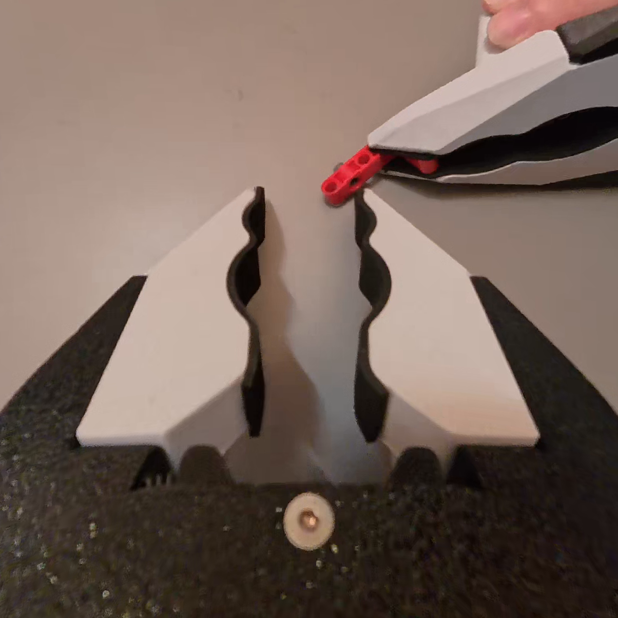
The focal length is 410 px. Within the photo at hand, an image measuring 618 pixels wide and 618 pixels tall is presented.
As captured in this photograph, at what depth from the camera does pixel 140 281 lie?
0.094 meters

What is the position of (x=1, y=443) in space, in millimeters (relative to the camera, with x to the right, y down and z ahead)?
(-46, 19, 67)

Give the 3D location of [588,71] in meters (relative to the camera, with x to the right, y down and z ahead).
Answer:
(0.076, -0.065, 0.101)

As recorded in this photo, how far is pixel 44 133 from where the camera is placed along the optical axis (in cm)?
15.3

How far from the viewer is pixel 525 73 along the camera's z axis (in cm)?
10.6

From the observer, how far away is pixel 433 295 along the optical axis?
91mm

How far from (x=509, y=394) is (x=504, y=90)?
9.0 cm

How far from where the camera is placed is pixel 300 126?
15.9cm

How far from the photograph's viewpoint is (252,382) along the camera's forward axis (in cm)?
7.6

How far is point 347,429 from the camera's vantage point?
148 millimetres

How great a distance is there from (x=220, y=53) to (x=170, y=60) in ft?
0.071

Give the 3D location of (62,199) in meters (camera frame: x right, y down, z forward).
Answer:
(-0.093, -0.043, 0.151)

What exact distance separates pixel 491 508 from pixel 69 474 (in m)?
0.057

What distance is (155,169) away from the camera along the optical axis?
154 millimetres

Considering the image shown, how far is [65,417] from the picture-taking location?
0.070 metres
